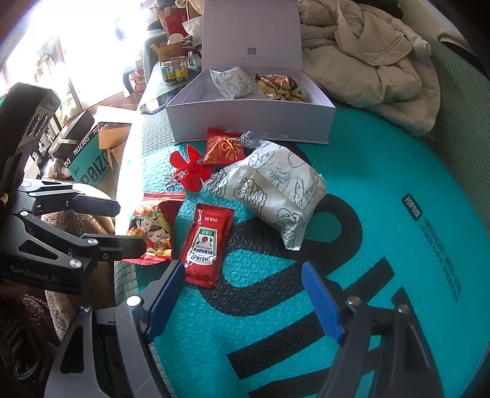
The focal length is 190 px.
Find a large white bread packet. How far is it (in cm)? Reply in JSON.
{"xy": [275, 186], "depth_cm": 15.1}
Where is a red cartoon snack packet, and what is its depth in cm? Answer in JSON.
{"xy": [152, 227], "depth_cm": 15.2}
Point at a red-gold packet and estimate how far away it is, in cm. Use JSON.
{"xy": [223, 147], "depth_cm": 20.0}
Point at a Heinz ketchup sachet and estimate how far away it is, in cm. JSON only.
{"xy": [205, 244], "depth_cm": 15.9}
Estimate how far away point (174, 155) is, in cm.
17.4
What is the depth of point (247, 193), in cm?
15.9
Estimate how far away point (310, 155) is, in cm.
23.0
